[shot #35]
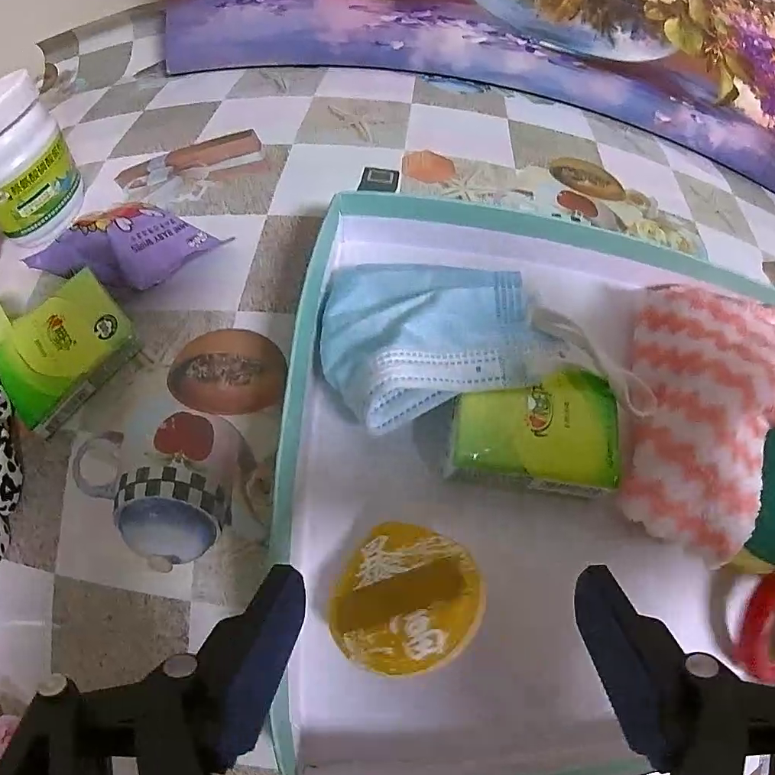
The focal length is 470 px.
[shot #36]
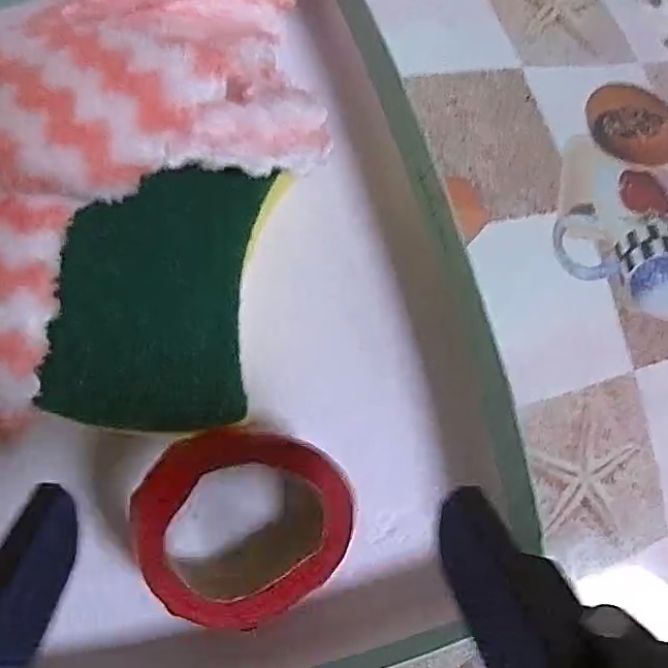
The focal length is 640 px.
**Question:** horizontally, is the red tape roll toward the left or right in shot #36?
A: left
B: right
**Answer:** A

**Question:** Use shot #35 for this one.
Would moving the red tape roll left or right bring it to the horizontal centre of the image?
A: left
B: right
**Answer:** A

